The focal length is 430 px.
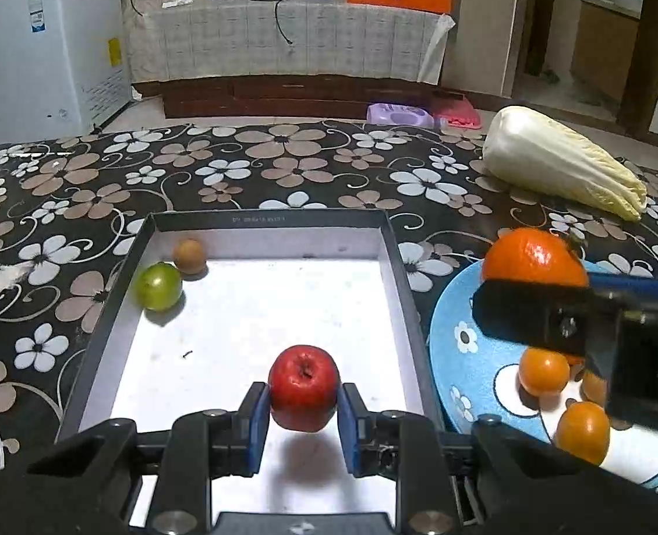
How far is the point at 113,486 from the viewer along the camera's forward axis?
2.62 inches

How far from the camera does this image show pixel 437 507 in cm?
6.3

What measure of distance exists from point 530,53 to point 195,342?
137.44 inches

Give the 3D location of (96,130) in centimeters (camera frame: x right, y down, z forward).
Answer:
(-101.3, -62.2, 166.4)

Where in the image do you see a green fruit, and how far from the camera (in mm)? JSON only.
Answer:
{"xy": [158, 286], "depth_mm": 263}

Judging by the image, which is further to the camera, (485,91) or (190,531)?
(485,91)

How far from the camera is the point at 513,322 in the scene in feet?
0.39

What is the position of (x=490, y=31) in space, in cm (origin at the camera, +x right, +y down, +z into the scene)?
(80.9, -117.9, 183.0)

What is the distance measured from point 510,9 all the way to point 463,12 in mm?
252

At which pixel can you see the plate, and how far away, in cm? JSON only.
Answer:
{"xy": [474, 358], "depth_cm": 25.3}

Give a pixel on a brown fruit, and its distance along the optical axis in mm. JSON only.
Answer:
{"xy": [190, 256], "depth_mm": 298}

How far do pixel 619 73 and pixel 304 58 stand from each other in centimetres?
231.8

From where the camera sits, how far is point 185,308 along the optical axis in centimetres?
28.2

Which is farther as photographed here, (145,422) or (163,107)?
(163,107)

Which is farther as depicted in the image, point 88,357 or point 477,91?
point 477,91

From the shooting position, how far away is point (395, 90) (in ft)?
5.53

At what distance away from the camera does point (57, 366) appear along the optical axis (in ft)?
0.78

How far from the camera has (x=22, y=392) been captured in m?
0.22

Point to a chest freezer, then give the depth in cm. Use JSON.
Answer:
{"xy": [32, 43], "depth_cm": 127.5}

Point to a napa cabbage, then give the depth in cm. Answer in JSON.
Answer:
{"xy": [562, 166], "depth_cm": 39.7}

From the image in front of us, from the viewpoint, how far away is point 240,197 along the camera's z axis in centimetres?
40.0

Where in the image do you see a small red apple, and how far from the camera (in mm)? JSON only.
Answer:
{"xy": [304, 396], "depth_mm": 146}

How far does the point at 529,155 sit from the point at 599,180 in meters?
0.09
